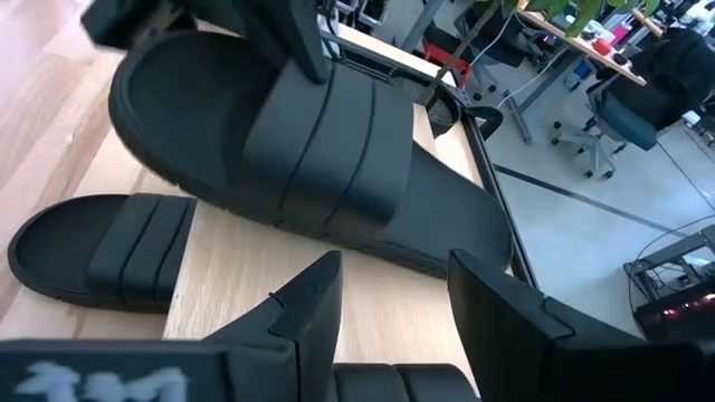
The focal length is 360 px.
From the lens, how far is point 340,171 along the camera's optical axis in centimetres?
16.7

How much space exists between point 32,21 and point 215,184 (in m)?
0.440

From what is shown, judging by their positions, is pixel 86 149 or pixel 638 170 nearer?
pixel 86 149

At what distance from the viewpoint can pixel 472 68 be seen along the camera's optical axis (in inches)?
105.47

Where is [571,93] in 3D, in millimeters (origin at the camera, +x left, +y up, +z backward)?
(-2251, 1169, -3781)

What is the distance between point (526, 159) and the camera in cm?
256.4

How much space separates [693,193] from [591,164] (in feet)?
5.483

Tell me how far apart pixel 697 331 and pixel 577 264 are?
58.0cm

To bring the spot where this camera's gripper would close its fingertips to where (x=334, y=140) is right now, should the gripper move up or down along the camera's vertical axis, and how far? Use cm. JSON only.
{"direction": "up", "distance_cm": 4.8}

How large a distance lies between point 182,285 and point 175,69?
0.340ft

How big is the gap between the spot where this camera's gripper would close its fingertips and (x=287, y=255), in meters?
0.120

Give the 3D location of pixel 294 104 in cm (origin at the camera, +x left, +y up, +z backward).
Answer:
(2.9, 4.6, -16.5)

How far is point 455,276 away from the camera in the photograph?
97 mm

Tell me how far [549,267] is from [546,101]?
2.073 meters

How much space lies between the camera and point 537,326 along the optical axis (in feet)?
0.200

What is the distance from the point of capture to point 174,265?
274 mm

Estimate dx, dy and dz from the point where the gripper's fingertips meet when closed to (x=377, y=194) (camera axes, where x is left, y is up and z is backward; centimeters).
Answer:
(0.2, 2.3, -6.5)

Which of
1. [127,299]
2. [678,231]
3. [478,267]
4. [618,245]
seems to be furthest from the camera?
[678,231]

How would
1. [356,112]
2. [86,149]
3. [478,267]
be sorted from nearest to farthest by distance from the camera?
[478,267]
[356,112]
[86,149]

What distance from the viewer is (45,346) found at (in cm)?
3.5

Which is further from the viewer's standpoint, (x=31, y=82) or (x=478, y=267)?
(x=31, y=82)

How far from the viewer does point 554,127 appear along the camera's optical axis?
310.7 centimetres

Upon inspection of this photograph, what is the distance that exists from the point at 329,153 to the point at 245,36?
0.074m

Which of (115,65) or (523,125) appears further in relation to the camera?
(523,125)

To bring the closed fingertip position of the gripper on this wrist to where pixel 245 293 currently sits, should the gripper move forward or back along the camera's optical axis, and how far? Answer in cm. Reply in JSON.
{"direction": "forward", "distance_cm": 8.2}

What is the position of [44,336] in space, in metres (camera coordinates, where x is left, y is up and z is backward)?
(0.226, -0.096, -0.257)

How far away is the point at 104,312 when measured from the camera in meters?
0.281
